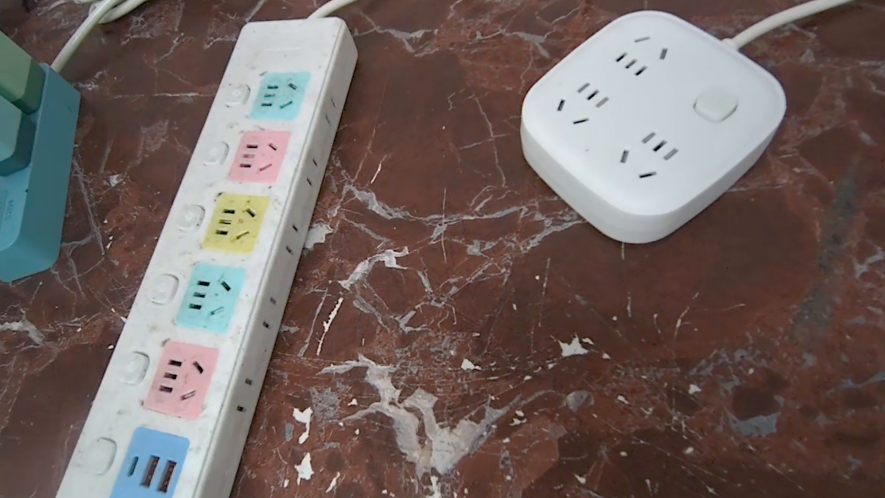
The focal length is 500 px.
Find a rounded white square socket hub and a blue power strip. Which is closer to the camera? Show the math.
Rounded white square socket hub: pixel (652, 115), depth ~ 23.9 cm
Blue power strip: pixel (9, 244), depth ~ 32.4 cm
Compare the depths: 23.9 < 32.4
Answer: rounded white square socket hub
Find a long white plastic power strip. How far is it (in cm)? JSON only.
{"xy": [147, 483], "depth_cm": 23.8}
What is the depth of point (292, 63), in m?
0.318
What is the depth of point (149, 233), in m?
0.338
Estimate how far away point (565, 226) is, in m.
0.262
